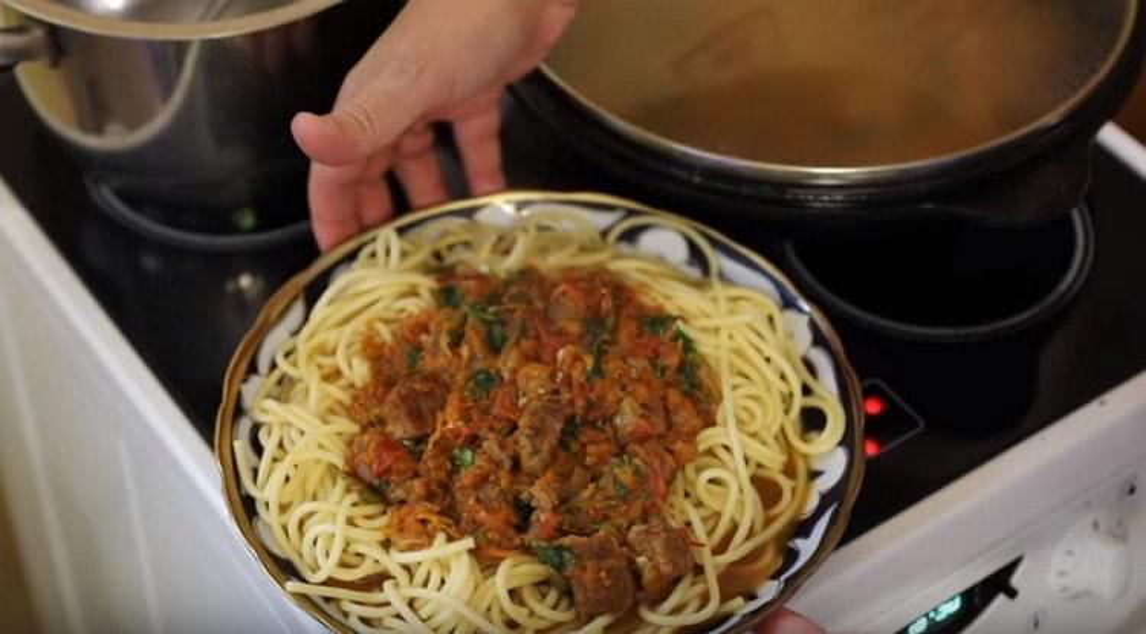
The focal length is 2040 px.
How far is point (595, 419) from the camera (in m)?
1.078
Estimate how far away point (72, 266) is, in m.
1.224
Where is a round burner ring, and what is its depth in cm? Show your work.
Pixel: (958, 330)
Edge pixels: (827, 309), (1084, 278)
Size in the image = √((1084 - 827)² + (309 - 278)²) = 259 px
Real size ≈ 15.3 cm
Distance = focal length × real size / size in the image = 2040 × 15.3 / 259 = 120.5 cm
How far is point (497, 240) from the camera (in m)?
1.176
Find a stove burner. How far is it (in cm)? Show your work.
Pixel: (946, 275)
Edge pixels: (799, 281), (1087, 269)
Size in the image = √((1087 - 799)² + (281 - 269)²) = 288 px
Real size ≈ 17.2 cm
Distance = focal length × real size / size in the image = 2040 × 17.2 / 288 = 121.8 cm
